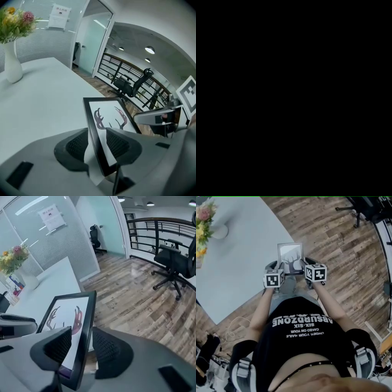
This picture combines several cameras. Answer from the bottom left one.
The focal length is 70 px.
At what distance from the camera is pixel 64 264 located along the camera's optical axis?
55.2 centimetres

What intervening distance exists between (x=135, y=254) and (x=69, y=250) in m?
1.838

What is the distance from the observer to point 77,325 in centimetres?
12.0

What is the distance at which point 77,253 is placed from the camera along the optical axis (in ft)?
4.441

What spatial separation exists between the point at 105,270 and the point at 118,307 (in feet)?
3.823

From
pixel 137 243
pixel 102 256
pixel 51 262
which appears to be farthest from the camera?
pixel 102 256

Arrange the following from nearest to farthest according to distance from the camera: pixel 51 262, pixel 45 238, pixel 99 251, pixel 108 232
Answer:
pixel 45 238 → pixel 51 262 → pixel 108 232 → pixel 99 251

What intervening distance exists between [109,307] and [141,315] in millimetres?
462

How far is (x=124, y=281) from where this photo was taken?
1400 millimetres

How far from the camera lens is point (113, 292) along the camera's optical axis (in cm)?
129.5

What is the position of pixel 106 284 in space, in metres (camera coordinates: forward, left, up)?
(1.500, -0.178, 0.214)

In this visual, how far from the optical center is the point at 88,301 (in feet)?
0.473

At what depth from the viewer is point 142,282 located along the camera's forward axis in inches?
49.12

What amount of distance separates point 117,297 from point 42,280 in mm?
1095

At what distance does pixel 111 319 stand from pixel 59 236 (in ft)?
5.698

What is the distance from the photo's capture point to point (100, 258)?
8.385ft

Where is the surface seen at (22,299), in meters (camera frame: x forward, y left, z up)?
(0.394, 0.671, -0.050)

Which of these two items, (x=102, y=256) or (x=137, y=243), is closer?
(x=137, y=243)

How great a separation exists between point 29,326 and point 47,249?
1.573 metres

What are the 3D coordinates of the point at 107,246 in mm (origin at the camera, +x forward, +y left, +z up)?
(2469, -445, 1828)

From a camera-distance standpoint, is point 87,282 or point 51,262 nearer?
point 51,262

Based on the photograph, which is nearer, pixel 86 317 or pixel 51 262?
pixel 86 317

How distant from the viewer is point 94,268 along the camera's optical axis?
1738mm
